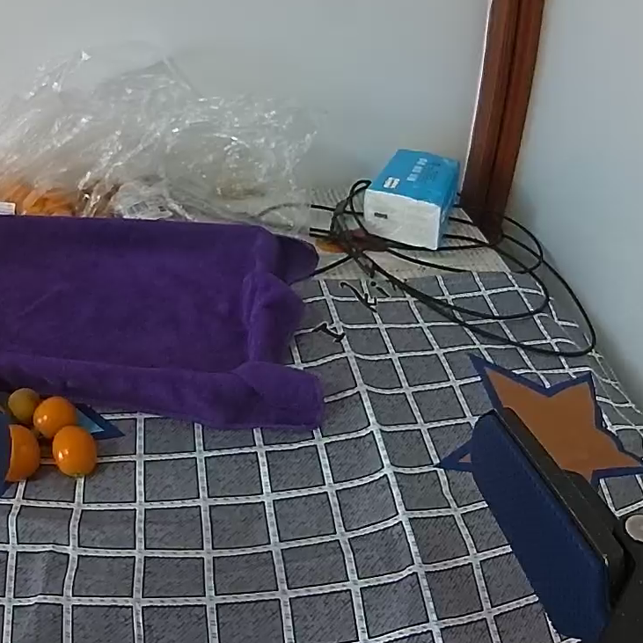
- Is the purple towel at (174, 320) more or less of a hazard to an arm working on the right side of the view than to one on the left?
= less
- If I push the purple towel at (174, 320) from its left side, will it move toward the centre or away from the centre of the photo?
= toward the centre
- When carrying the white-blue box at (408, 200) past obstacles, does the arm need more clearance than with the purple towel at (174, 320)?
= no
